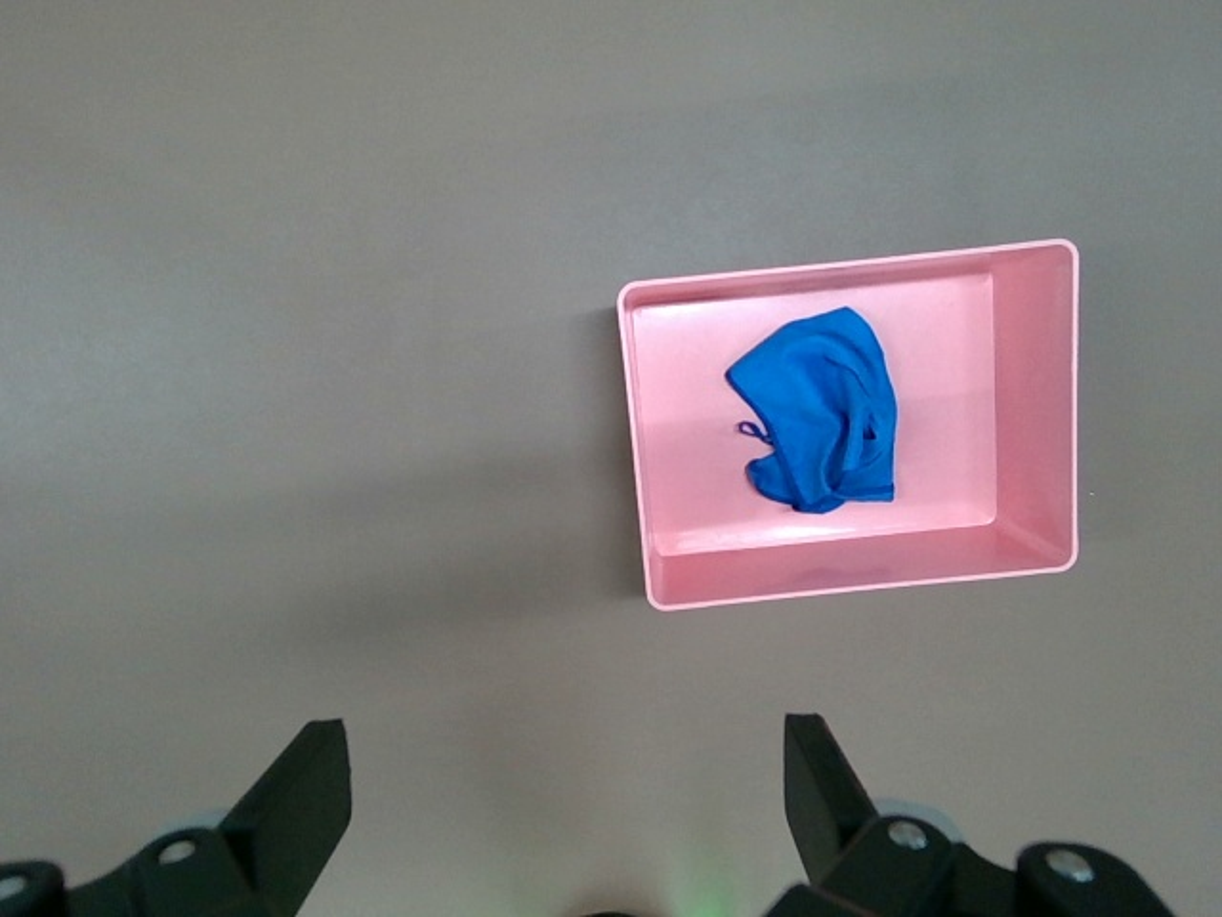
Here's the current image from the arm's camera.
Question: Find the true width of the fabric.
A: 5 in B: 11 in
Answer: A: 5 in

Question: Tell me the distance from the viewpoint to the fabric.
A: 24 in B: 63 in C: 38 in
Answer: A: 24 in

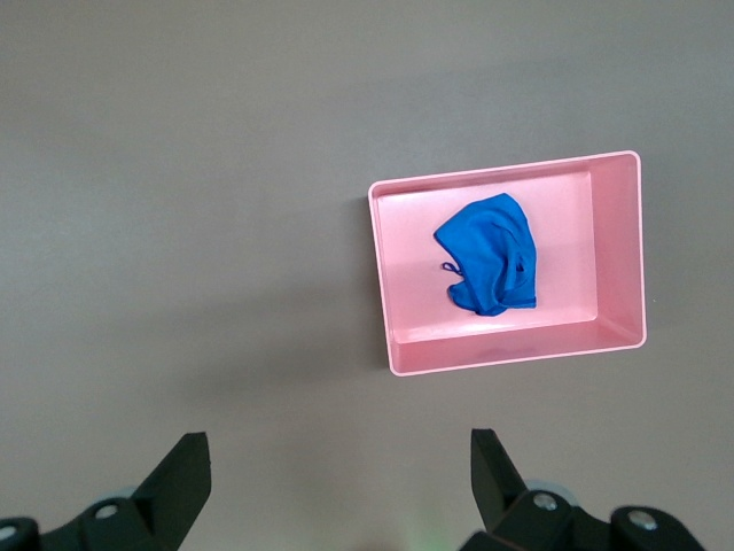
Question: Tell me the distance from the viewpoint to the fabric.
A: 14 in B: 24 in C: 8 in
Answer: B: 24 in

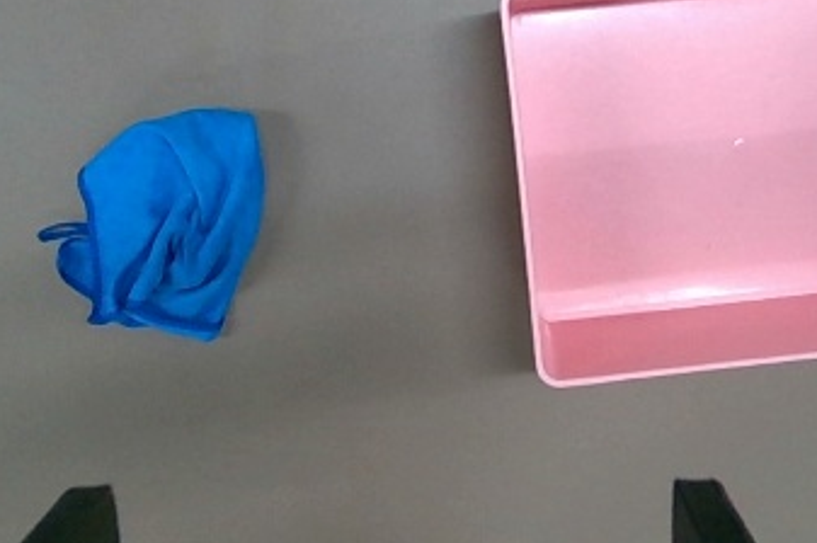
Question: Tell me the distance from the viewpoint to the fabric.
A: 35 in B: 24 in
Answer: B: 24 in

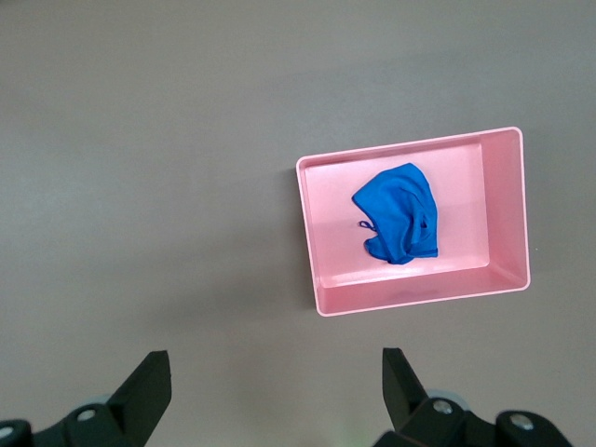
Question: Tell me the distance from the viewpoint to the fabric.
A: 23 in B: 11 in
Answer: A: 23 in

